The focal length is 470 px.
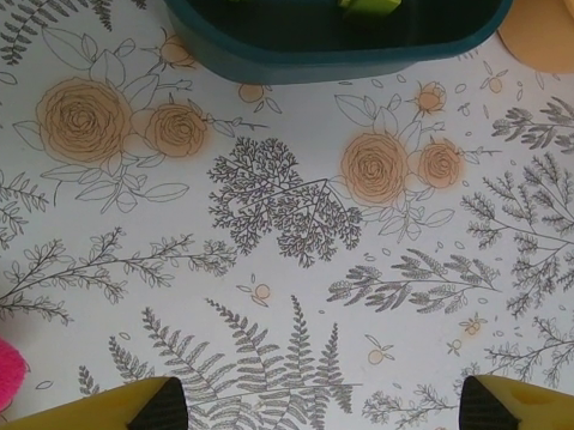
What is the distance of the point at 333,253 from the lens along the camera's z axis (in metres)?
0.248

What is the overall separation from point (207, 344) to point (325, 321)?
6.1 centimetres

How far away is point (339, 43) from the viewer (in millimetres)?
250

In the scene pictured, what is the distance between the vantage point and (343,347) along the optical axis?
9.73 inches

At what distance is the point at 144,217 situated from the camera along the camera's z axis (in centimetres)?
22.6

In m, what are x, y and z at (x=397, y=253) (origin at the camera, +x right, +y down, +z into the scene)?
(0.062, 0.022, 0.258)

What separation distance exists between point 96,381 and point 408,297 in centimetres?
16.4

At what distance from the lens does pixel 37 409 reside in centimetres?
21.1

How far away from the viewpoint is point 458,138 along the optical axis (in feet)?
0.891

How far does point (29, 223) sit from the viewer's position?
213mm

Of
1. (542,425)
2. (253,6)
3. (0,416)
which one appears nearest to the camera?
(542,425)

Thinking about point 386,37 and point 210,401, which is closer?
point 210,401

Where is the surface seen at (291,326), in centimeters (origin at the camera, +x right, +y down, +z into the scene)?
(0.3, 5.8, 24.1)

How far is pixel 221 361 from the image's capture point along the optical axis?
0.759 feet

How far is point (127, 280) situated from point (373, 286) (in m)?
0.126

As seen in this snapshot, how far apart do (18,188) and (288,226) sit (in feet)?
0.409

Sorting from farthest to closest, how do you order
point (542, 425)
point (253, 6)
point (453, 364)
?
point (453, 364)
point (253, 6)
point (542, 425)

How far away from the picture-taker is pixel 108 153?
0.223m

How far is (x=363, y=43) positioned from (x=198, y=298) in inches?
6.30

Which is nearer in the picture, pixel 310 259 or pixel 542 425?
pixel 542 425

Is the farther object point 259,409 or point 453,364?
point 453,364

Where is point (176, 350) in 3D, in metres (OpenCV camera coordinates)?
(-0.053, 0.065, 0.226)

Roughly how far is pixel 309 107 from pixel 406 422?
18.2 centimetres
